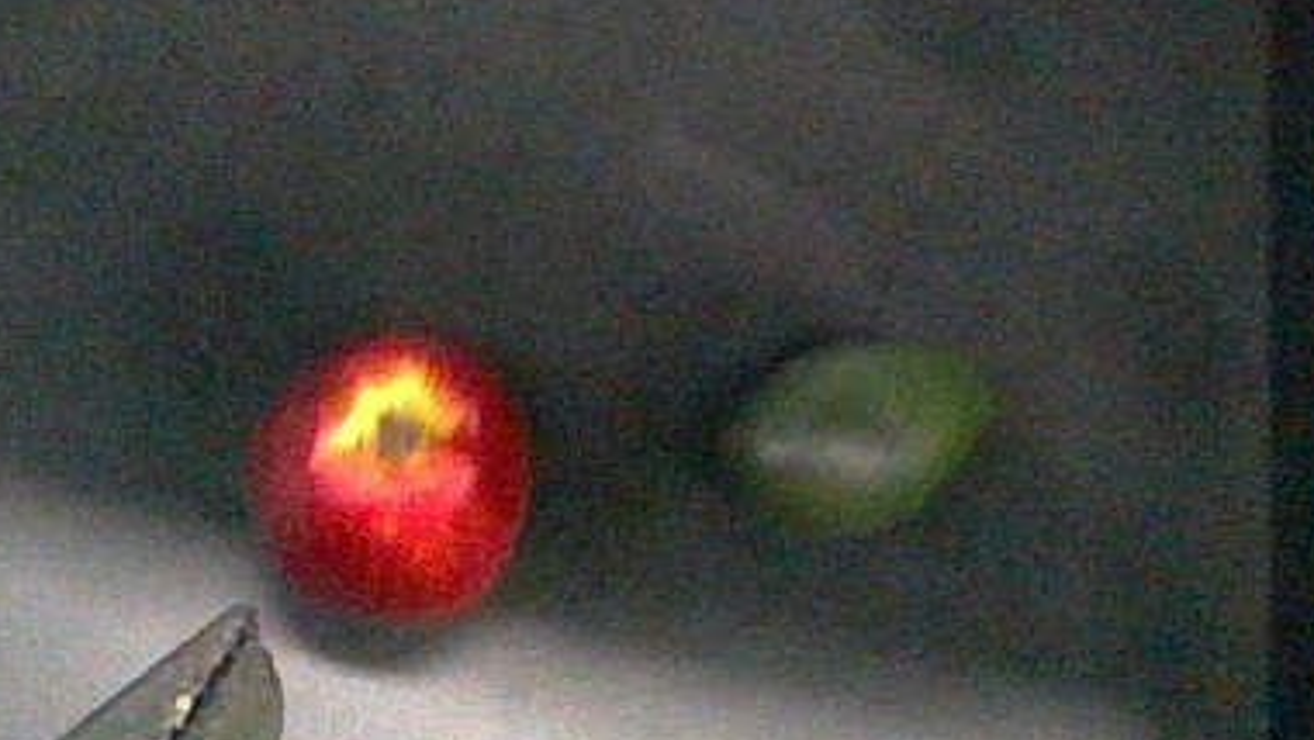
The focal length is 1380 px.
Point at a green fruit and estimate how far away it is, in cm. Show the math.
Location: (859, 430)
Endpoints: (775, 520), (930, 347)
Size in pixels = √((930 − 775)² + (520 − 347)²) = 232 px
Physical size ≈ 7.2 cm
Distance from the camera = focal length × physical size / size in pixels = 1380 × 7.2 / 232 = 42.8 cm
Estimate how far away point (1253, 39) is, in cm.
57.1
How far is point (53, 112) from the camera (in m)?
0.430
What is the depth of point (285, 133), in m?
0.445
